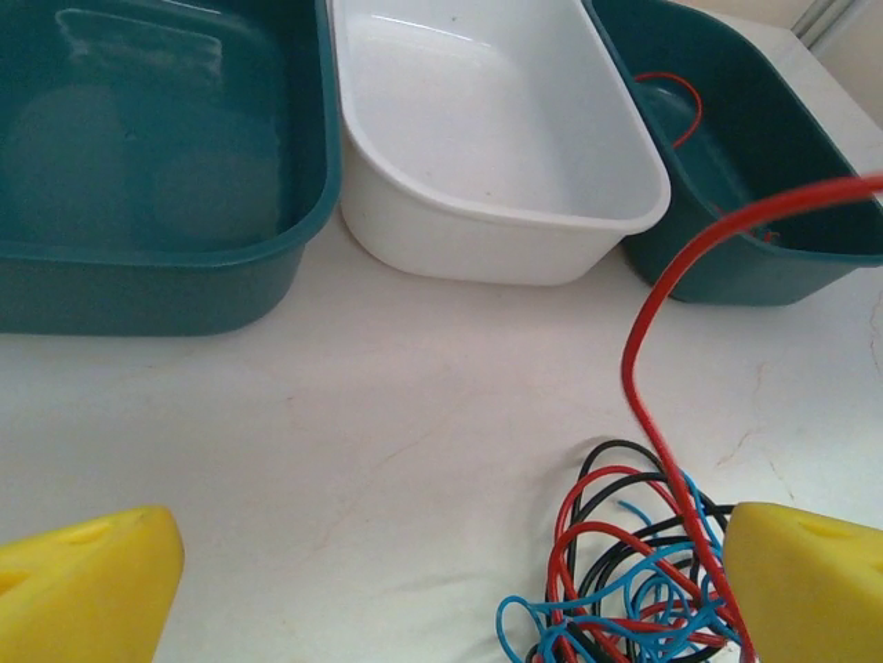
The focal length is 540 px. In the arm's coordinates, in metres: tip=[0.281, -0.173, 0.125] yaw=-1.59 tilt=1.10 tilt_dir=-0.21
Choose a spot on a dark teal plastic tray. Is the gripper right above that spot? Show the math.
Dark teal plastic tray: at (170, 130)
Spot straight below the gripper: (335, 619)
Error right in the picture ≈ -0.106 m
Error up in the picture ≈ 0.205 m
Picture right, in the arm's axes = (cos(yaw), sin(yaw)) = (cos(-1.59), sin(-1.59)) = (-0.019, -1.000)
Picture up, in the arm's axes = (-sin(yaw), cos(yaw)) = (1.000, -0.019)
Move = error right × picture right + error up × picture up = -0.106 × (-0.019, -1.000) + 0.205 × (1.000, -0.019) = (0.207, 0.102) m
New position = tip + move = (0.281, -0.173) + (0.207, 0.102) = (0.488, -0.071) m
Distance to move = √(0.207² + 0.102²) = 0.231 m
Lined up (within 0.02 m)? 0.231 ≥ 0.02, so no
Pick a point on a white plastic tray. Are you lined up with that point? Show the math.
White plastic tray: at (504, 165)
Spot straight below the gripper: (335, 619)
Error right in the picture ≈ 0.073 m
Error up in the picture ≈ 0.250 m
Picture right, in the arm's axes = (cos(yaw), sin(yaw)) = (cos(-1.59), sin(-1.59)) = (-0.019, -1.000)
Picture up, in the arm's axes = (-sin(yaw), cos(yaw)) = (1.000, -0.019)
Move = error right × picture right + error up × picture up = 0.073 × (-0.019, -1.000) + 0.250 × (1.000, -0.019) = (0.249, -0.078) m
New position = tip + move = (0.281, -0.173) + (0.249, -0.078) = (0.530, -0.251) m
Distance to move = √(0.249² + (-0.078)²) = 0.261 m
Lined up (within 0.02 m)? 0.261 ≥ 0.02, so no
